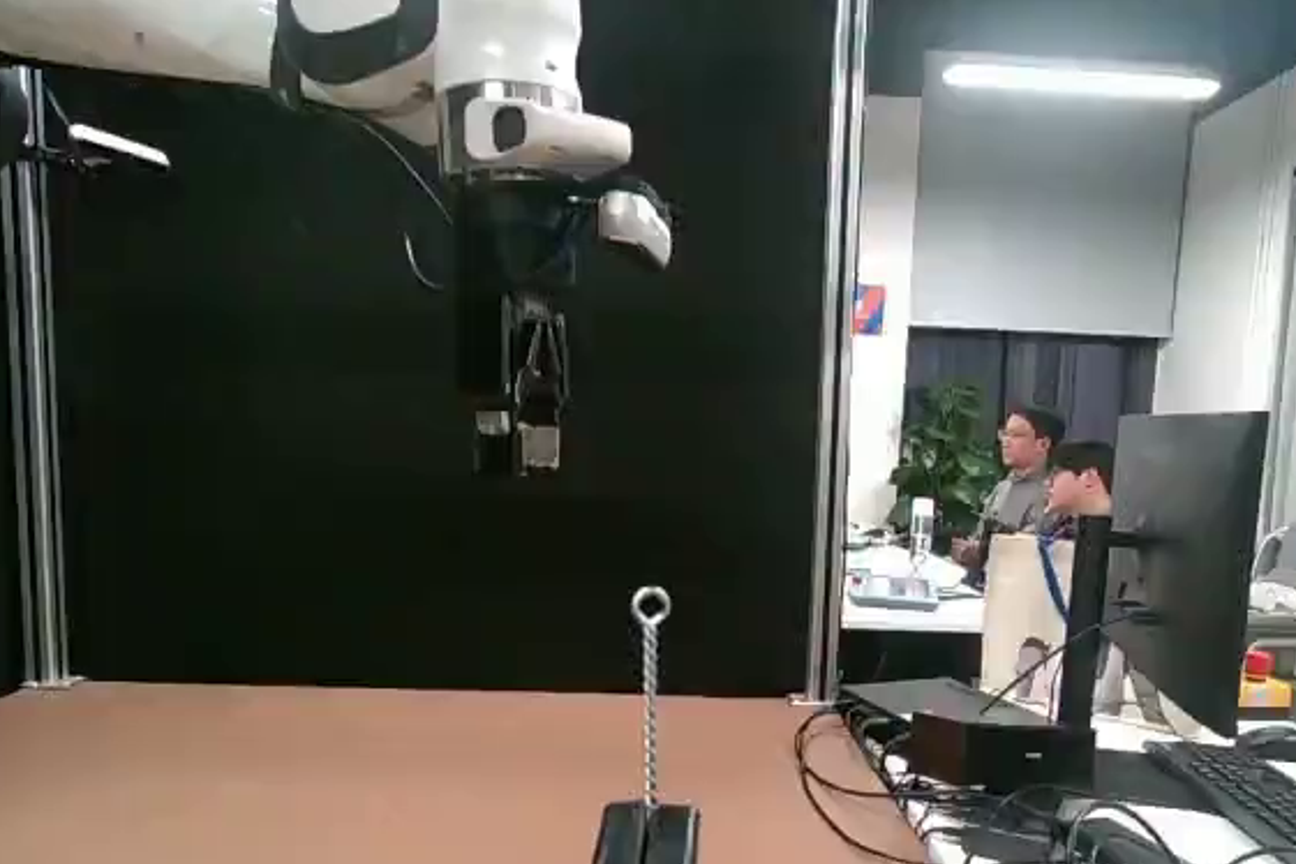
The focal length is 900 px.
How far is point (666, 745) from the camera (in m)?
1.163
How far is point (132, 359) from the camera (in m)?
1.275
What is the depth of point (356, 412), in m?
1.297
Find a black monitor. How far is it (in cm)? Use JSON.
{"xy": [1160, 576], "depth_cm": 103.6}
